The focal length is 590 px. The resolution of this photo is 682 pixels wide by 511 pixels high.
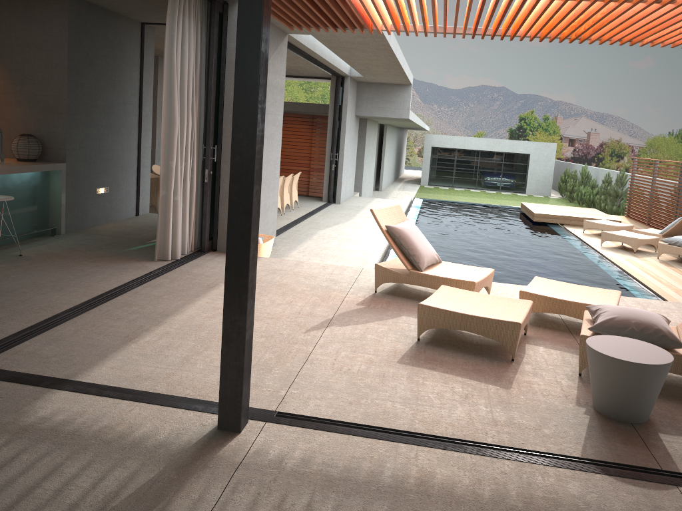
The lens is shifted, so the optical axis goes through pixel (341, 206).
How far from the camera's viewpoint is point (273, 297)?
5412 mm

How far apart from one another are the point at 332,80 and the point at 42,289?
35.6 ft

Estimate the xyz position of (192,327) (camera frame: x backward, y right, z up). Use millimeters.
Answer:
(-4487, -1135, -922)

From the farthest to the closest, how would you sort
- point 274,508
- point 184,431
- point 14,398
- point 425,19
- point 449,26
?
1. point 449,26
2. point 425,19
3. point 14,398
4. point 184,431
5. point 274,508

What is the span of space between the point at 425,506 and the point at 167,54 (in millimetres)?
5163

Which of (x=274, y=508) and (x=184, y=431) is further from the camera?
(x=184, y=431)

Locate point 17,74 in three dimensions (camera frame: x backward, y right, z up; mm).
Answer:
(-7345, -4035, 1640)

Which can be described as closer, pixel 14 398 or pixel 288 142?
pixel 14 398

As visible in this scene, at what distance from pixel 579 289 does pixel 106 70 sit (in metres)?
6.56

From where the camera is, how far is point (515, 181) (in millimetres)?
31160

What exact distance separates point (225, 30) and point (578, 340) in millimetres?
4988

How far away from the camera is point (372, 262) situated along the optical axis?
8.60 metres

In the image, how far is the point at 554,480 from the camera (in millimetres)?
2734

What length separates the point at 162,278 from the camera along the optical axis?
19.0 ft

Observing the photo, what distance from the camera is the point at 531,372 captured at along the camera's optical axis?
4.06m

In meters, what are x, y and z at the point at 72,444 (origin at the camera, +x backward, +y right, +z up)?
(-2.74, -1.25, -1.11)

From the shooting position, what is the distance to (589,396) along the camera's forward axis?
3750 mm

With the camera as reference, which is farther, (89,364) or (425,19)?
(425,19)

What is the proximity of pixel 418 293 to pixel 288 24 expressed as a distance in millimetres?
3614

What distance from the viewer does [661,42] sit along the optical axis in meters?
6.46

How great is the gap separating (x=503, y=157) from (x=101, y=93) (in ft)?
85.5

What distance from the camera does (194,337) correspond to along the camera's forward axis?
427cm

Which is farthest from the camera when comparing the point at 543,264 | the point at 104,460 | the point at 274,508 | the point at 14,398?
the point at 543,264
